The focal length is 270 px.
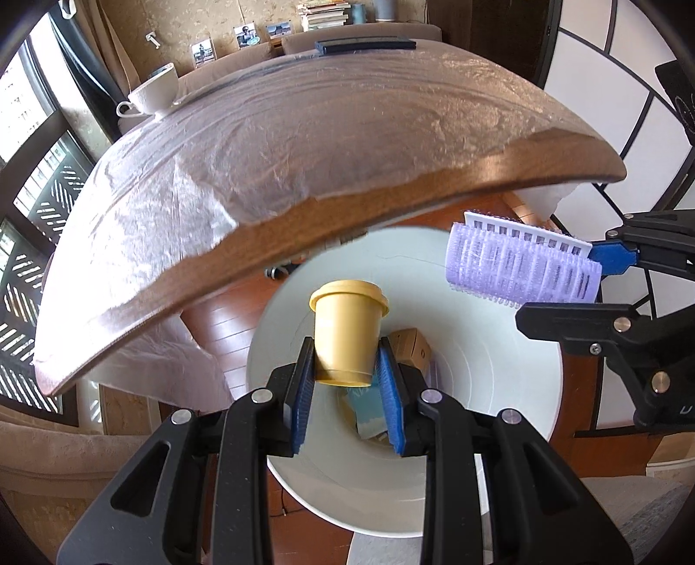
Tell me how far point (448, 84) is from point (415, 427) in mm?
296

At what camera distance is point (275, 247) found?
0.410ft

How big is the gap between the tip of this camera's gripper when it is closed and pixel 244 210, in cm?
9.5

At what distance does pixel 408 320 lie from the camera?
0.310 m

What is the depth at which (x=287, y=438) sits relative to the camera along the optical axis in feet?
0.207

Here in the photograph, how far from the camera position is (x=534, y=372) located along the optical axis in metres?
0.199

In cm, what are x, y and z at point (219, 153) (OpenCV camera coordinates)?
(-9.9, -10.3, 17.6)

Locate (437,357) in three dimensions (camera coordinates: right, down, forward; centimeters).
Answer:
(13.2, 10.4, 35.6)

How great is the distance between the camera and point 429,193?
0.130 metres

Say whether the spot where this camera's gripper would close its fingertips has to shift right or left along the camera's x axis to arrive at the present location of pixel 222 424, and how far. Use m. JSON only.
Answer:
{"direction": "left", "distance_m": 0.037}

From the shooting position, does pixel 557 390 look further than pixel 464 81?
No

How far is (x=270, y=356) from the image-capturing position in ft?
0.669

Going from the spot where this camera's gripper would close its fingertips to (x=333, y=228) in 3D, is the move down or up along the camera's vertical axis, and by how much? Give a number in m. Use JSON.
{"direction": "up", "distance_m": 0.062}

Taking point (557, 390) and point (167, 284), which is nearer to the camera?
point (167, 284)

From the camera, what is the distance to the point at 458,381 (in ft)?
1.098

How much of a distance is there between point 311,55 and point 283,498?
1.131 meters

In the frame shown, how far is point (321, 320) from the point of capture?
3.78 inches

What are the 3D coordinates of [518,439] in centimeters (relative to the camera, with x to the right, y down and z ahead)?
(4.7, 4.2, 5.1)

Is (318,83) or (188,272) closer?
(188,272)

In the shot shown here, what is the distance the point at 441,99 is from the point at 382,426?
1.194 ft

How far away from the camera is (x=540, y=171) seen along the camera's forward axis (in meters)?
0.133

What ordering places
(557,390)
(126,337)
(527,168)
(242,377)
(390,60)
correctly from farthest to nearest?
(242,377) > (390,60) > (557,390) > (527,168) > (126,337)

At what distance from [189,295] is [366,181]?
0.112 m

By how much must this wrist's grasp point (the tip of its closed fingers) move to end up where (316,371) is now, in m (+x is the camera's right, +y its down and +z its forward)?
(-0.010, -0.003, -0.039)

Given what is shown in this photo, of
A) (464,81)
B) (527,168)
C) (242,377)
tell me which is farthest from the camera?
(242,377)

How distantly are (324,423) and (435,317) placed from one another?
174mm

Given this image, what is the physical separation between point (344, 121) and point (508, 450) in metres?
0.210
